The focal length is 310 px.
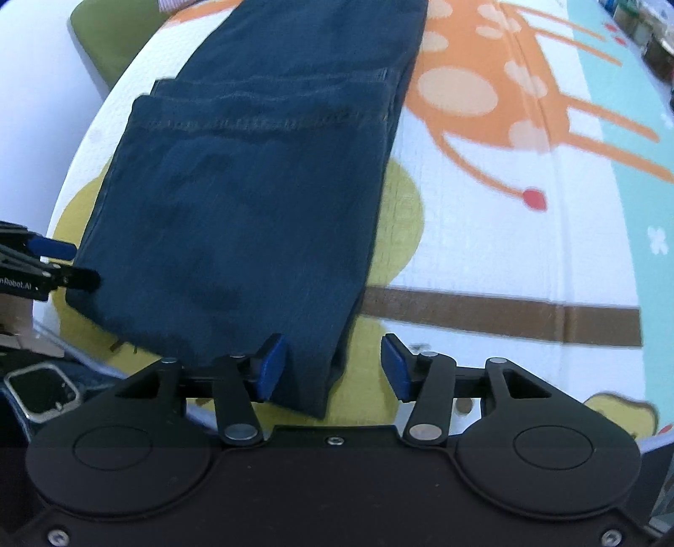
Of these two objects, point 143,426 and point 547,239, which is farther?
point 547,239

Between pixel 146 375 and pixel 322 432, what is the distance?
0.171 ft

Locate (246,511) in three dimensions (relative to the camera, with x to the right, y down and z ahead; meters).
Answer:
(-0.014, 0.035, 0.036)

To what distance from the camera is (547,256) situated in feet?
0.555

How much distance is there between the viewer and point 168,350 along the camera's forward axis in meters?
0.174

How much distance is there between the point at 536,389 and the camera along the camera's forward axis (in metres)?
0.067

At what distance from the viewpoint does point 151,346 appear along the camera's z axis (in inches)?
6.93

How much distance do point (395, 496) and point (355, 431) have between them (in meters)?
0.018

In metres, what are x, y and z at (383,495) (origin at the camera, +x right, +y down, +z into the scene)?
(0.006, 0.034, 0.040)

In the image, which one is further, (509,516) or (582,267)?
(582,267)

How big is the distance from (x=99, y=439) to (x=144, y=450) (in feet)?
0.037

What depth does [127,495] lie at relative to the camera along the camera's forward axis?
3.2 cm

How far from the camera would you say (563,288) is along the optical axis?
163 millimetres

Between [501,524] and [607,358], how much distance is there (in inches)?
7.46

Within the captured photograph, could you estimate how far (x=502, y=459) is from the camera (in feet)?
0.144

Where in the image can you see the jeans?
(253, 189)

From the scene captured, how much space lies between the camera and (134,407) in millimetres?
56
